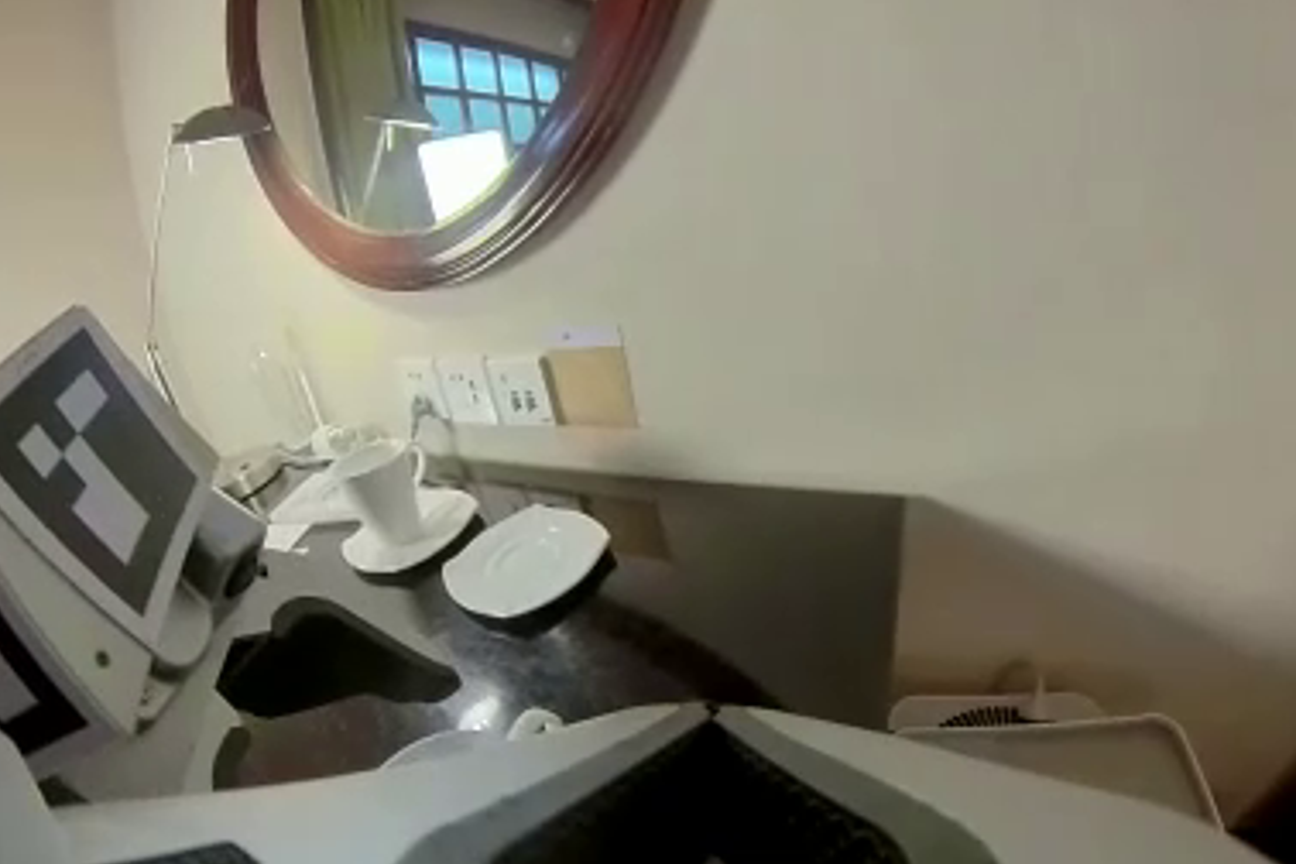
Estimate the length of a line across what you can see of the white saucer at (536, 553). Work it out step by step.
Actual size ≈ 14.7 cm
Edges: (452, 598), (599, 524)
Size in the image = √((599 - 452)² + (598 - 524)²) = 165 px
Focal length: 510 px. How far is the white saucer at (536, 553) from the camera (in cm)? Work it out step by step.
Distance from the camera = focal length × actual size / size in the image = 510 × 14.7 / 165 = 45.4 cm
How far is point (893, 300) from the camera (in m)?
0.408
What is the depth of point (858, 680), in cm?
30.3
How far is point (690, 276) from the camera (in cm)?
46.4
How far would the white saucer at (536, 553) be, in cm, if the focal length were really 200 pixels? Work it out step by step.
Distance from the camera = focal length × actual size / size in the image = 200 × 14.7 / 165 = 17.8 cm
